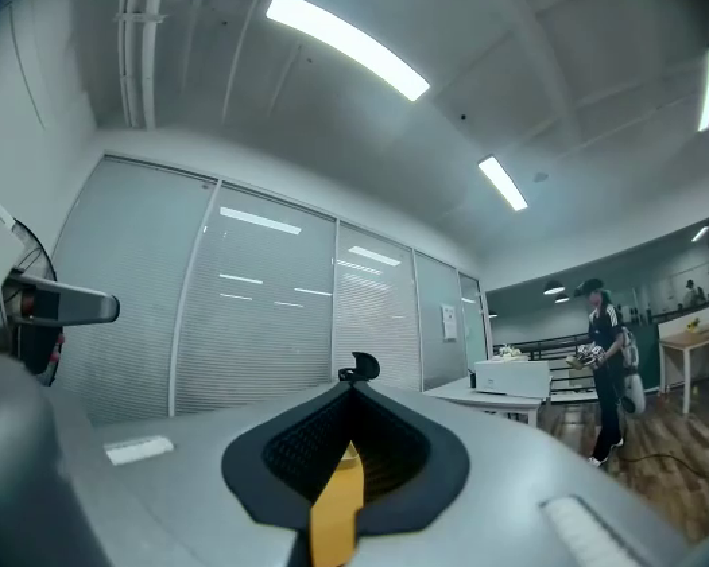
Quick one: depth of the point at [301, 163]? No need to be exact. 1.8 metres.
The point at [353, 461] — depth? No need to be exact. 0.6 metres.
Next: depth of the point at [514, 237] minus depth of the point at [188, 348]. No need to be exact. 1.9 metres.
How far into the scene is the point at [302, 214], counting from the camera? No need to be exact. 1.6 metres.
Depth ordering question: the point at [516, 357] in front of the point at [414, 121] relative to the camera? Yes.
